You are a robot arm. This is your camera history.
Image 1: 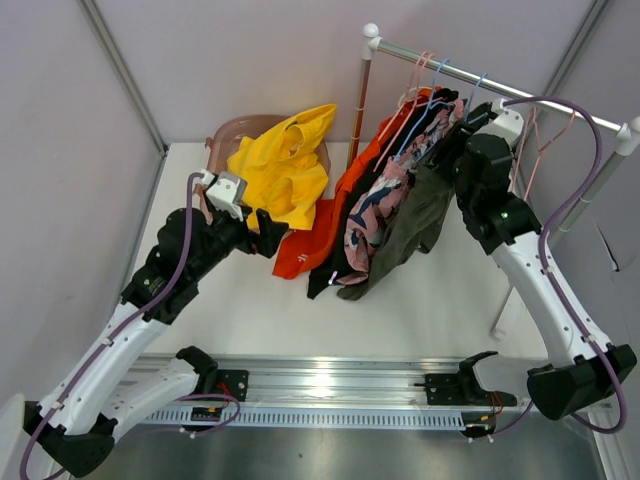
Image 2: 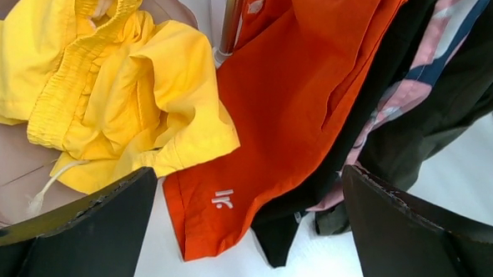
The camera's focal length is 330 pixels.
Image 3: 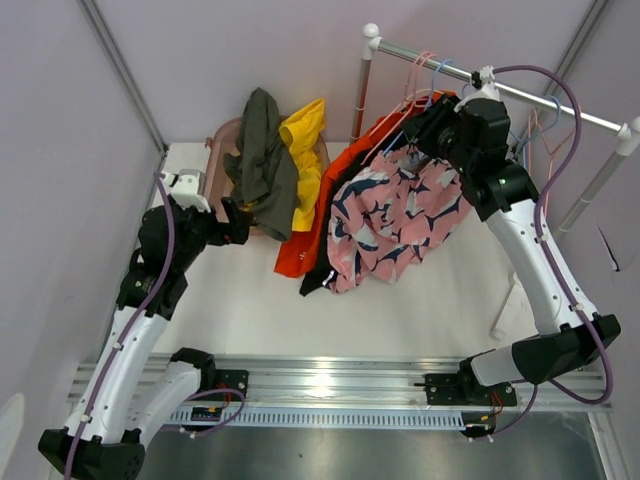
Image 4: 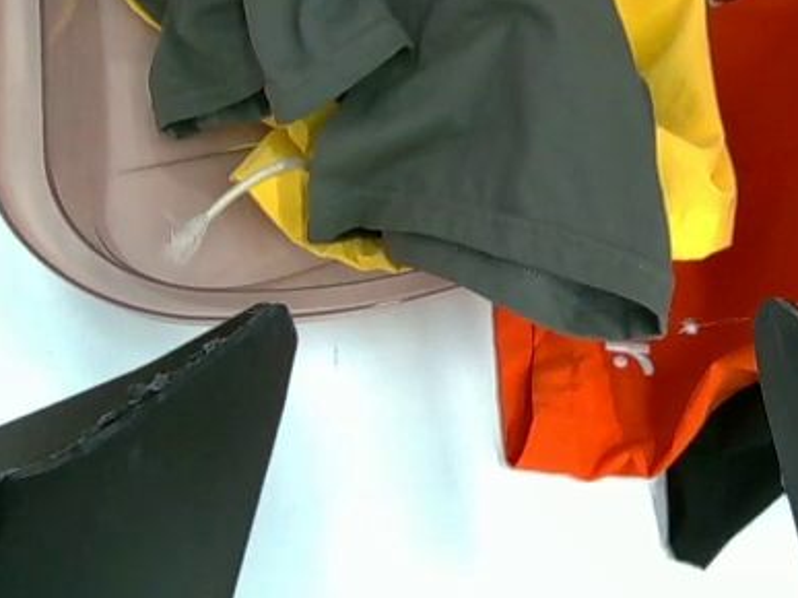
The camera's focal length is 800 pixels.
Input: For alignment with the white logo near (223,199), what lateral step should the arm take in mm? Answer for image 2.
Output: Lining my fingers up with the white logo near (223,199) takes a sideways move of 32 mm left.
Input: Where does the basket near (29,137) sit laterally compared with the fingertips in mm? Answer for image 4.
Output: Measured sideways from the fingers, the position of the basket near (29,137) is 197 mm left.
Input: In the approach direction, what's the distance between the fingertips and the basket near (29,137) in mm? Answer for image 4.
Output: The remaining forward travel before the fingers are even with the basket near (29,137) is 150 mm.
